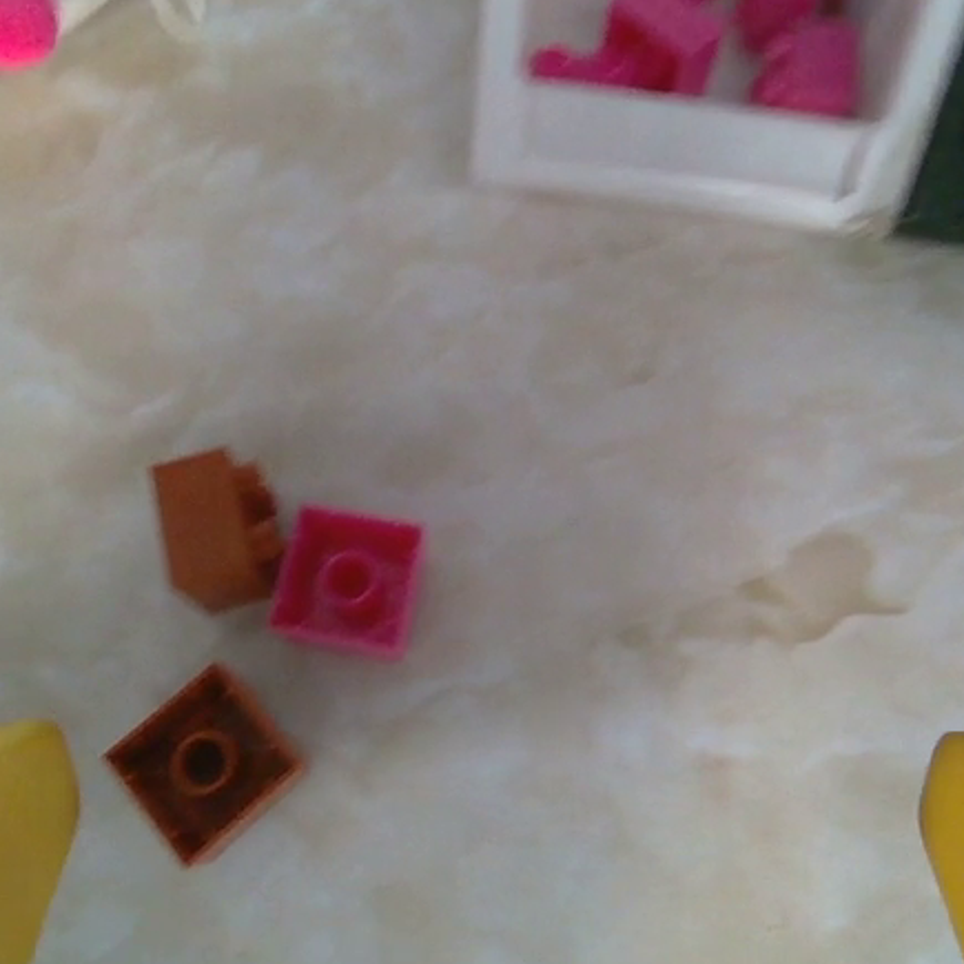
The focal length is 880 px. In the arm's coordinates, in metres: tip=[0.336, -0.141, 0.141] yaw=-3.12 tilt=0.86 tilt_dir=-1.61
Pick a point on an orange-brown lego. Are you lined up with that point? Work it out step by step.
Orange-brown lego: pixel (207, 763)
Spot straight below the gripper: (459, 804)
Offset right in the image ≈ -0.059 m
Offset up in the image ≈ 0.007 m
Image right, in the arm's axes = (cos(yaw), sin(yaw)) = (cos(-3.12), sin(-3.12)) = (-1.000, -0.022)
Image up, in the arm's axes = (-sin(yaw), cos(yaw)) = (0.022, -1.000)
Move = offset right * image right + offset up * image up = -0.059 * (-1.000, -0.022) + 0.007 * (0.022, -1.000) = (0.059, -0.006) m
Goal = tip + move = (0.336, -0.141) + (0.059, -0.006) = (0.395, -0.147) m
Distance to move = sqrt(0.059^2 + (-0.006)^2) = 0.059 m
Lined up (within 0.02 m)? 0.059 >= 0.02, so no
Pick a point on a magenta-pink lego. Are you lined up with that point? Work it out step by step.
Magenta-pink lego: pixel (351, 570)
Spot straight below the gripper: (459, 804)
Offset right in the image ≈ -0.029 m
Offset up in the image ≈ 0.053 m
Image right, in the arm's axes = (cos(yaw), sin(yaw)) = (cos(-3.12), sin(-3.12)) = (-1.000, -0.022)
Image up, in the arm's axes = (-sin(yaw), cos(yaw)) = (0.022, -1.000)
Move = offset right * image right + offset up * image up = -0.029 * (-1.000, -0.022) + 0.053 * (0.022, -1.000) = (0.030, -0.052) m
Goal = tip + move = (0.336, -0.141) + (0.030, -0.052) = (0.366, -0.193) m
Distance to move = sqrt(0.030^2 + (-0.052)^2) = 0.060 m
Lined up (within 0.02 m)? 0.060 >= 0.02, so no
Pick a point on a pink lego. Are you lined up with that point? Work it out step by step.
Pink lego: pixel (812, 60)
Spot straight below the gripper: (459, 804)
Offset right in the image ≈ 0.099 m
Offset up in the image ≈ 0.206 m
Image right, in the arm's axes = (cos(yaw), sin(yaw)) = (cos(-3.12), sin(-3.12)) = (-1.000, -0.022)
Image up, in the arm's axes = (-sin(yaw), cos(yaw)) = (0.022, -1.000)
Move = offset right * image right + offset up * image up = 0.099 * (-1.000, -0.022) + 0.206 * (0.022, -1.000) = (-0.094, -0.208) m
Goal = tip + move = (0.336, -0.141) + (-0.094, -0.208) = (0.242, -0.349) m
Distance to move = sqrt((-0.094)^2 + (-0.208)^2) = 0.228 m
Lined up (within 0.02 m)? 0.228 >= 0.02, so no
